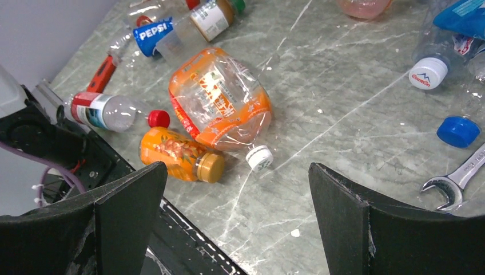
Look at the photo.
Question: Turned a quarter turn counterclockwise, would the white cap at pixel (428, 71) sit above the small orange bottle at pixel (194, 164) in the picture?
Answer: yes

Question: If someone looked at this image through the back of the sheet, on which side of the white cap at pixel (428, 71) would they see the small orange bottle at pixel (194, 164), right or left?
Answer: right

